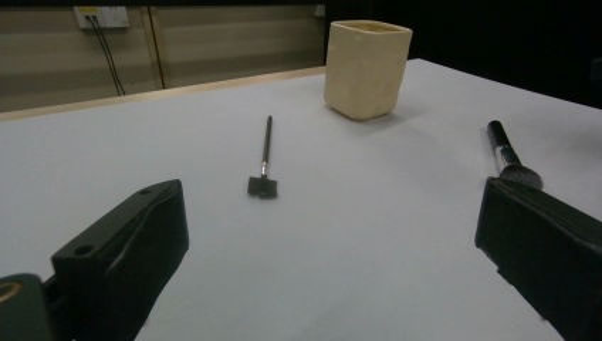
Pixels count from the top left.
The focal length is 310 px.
Any idea how wide the cup is (cm)? Just the number. 9.9
Looking at this photo, what's the depth of the cup (cm)? Just the number. 34.4
